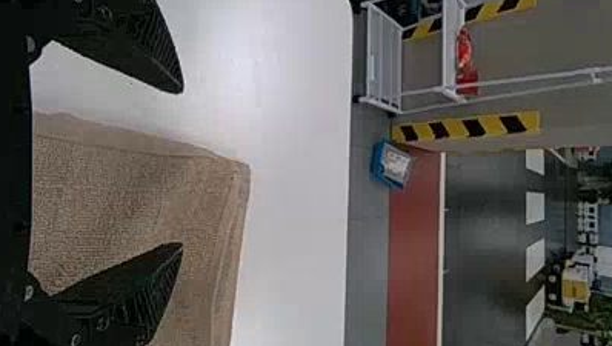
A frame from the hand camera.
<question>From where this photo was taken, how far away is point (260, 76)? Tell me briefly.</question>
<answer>The depth is 33 centimetres.</answer>
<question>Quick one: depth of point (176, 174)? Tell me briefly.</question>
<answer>Roughly 25 centimetres.</answer>
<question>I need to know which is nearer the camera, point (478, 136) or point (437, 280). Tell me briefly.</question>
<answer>Should be point (478, 136).</answer>
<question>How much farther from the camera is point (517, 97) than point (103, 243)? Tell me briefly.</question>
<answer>Estimated 140 centimetres.</answer>
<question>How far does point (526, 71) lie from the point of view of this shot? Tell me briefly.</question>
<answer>161 centimetres.</answer>
